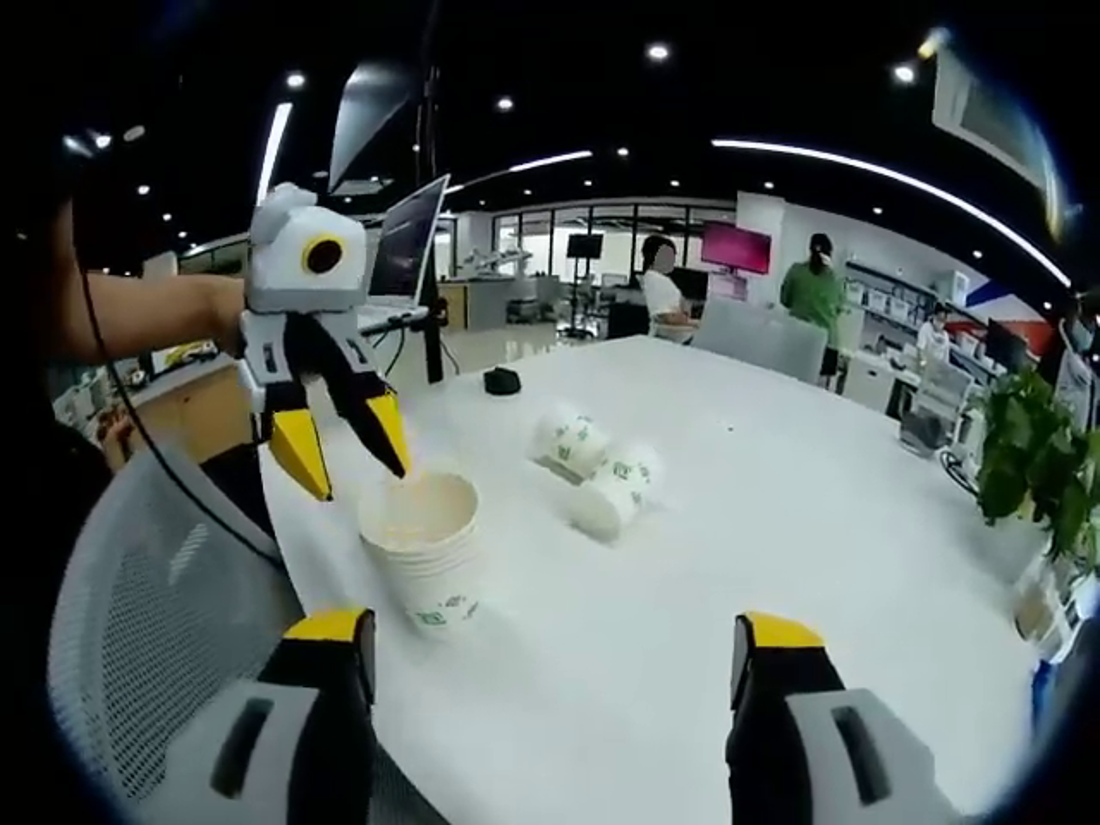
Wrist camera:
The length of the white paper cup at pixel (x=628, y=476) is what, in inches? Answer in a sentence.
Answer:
The length of the white paper cup at pixel (x=628, y=476) is about 3.8 in.
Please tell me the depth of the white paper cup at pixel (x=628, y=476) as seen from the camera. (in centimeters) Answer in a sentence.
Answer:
The z-distance from the camera to the white paper cup at pixel (x=628, y=476) is 30.9 cm.
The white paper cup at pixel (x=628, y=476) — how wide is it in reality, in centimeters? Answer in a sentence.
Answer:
The white paper cup at pixel (x=628, y=476) is approximately 5.3 cm in width.
